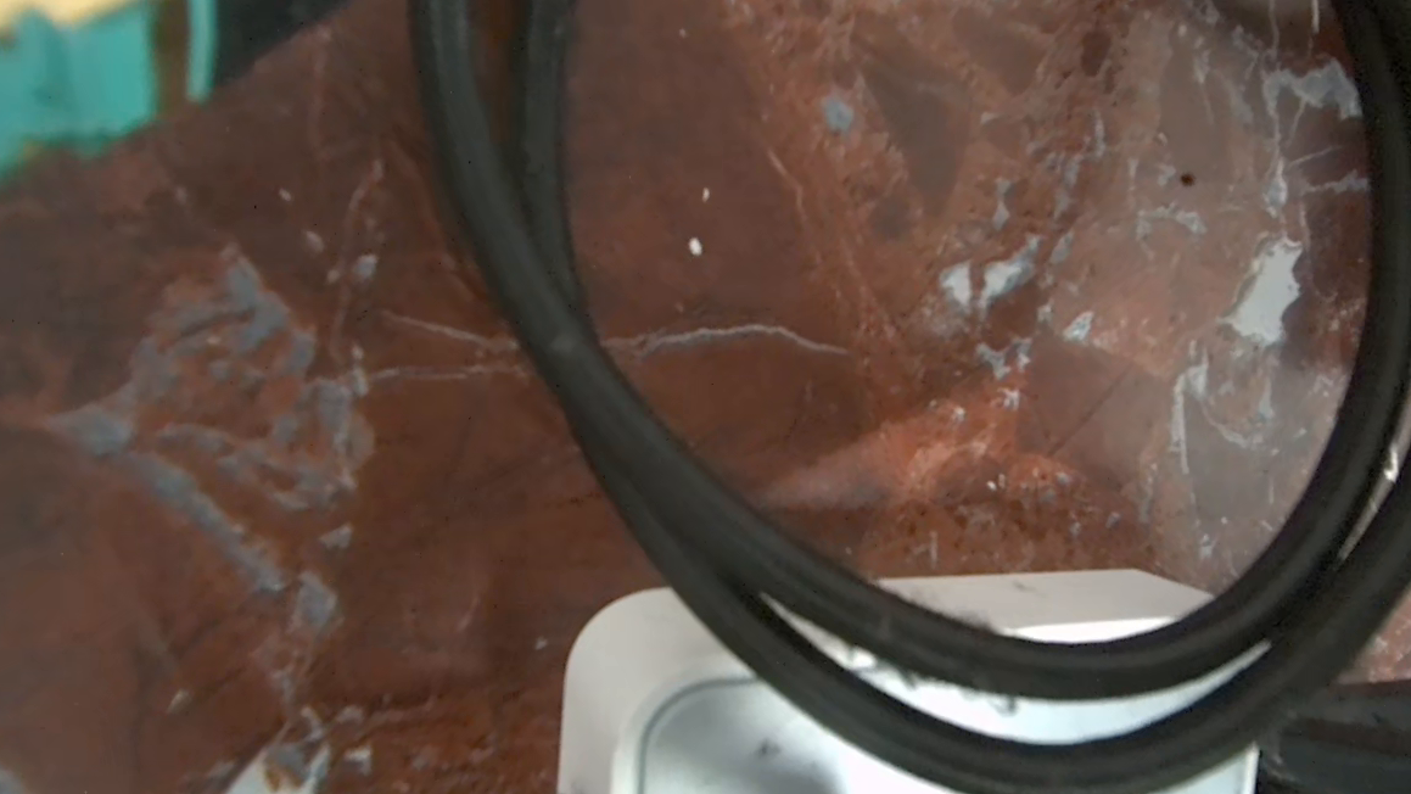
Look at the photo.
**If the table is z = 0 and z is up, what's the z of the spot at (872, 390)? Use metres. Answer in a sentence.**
Relative to the table, the height of the spot at (872, 390) is 0.000 m.

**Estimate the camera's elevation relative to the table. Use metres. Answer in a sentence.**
The camera is 0.100 m above the table.

